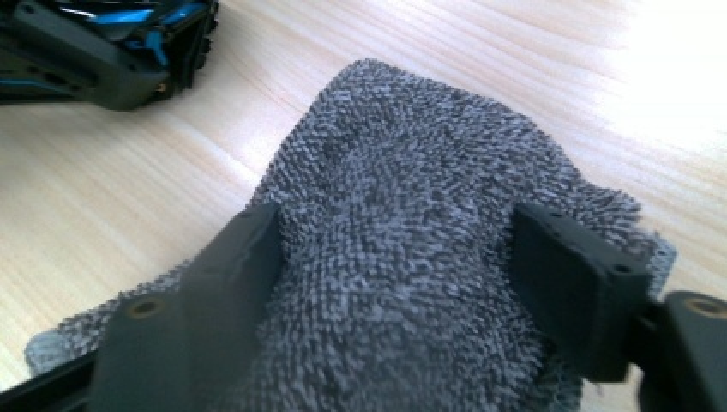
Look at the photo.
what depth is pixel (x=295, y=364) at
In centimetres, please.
~7.1cm
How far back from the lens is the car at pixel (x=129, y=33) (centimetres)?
~11.6cm
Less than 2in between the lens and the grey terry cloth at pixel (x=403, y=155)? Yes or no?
No
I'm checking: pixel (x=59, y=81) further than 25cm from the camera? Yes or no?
No
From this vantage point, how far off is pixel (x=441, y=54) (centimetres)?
~15.0cm
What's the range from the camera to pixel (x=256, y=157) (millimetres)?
~130mm
